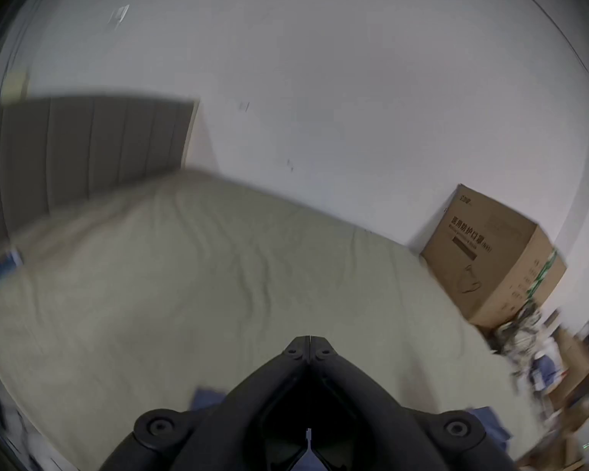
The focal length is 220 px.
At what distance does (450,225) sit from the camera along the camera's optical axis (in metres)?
1.005

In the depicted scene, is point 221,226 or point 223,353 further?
point 221,226

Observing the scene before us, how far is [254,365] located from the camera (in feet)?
0.991

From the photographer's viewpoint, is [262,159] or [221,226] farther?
[262,159]

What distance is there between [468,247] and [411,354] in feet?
2.334

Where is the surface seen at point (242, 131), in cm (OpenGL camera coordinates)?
(-27.5, 53.8, -103.1)

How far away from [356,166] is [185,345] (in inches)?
41.02

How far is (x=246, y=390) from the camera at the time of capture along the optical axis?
2.46 inches

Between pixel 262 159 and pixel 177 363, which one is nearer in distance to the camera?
pixel 177 363

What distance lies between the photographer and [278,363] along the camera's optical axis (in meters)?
0.081

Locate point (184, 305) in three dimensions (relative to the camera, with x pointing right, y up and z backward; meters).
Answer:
(-0.202, -0.124, -0.350)

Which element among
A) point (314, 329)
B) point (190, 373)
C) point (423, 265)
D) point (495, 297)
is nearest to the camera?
point (190, 373)

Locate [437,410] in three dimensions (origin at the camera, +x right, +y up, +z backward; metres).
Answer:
(0.298, -0.374, -0.287)

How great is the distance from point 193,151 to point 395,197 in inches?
45.21

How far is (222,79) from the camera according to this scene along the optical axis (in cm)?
91.4

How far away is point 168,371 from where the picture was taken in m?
0.235

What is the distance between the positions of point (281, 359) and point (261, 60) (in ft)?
4.030

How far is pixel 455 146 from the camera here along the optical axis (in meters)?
0.906

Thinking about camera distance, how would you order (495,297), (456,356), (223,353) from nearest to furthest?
(223,353)
(456,356)
(495,297)

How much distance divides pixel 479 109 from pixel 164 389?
1.627 m

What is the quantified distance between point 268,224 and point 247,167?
49.7 centimetres

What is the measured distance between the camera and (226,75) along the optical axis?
90.1 cm

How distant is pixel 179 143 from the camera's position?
0.958m
